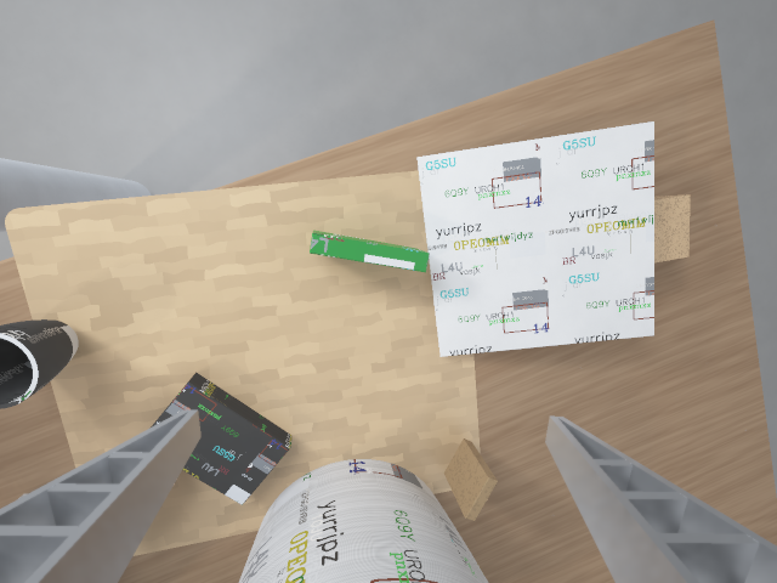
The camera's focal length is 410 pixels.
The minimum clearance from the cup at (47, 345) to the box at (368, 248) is 7.4 in.
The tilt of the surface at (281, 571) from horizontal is 85°.
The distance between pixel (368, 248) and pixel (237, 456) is 8.1 in.
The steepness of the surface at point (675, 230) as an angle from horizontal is 0°.
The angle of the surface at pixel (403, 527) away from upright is 6°.
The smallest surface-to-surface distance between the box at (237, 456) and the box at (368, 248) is 5.6 in.
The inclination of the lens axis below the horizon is 76°.
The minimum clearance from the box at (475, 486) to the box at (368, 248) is 7.0 in.
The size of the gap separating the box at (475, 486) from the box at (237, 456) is 6.0 in.
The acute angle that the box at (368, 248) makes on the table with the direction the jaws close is 9°.
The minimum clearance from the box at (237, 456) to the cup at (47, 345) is 3.0 in.
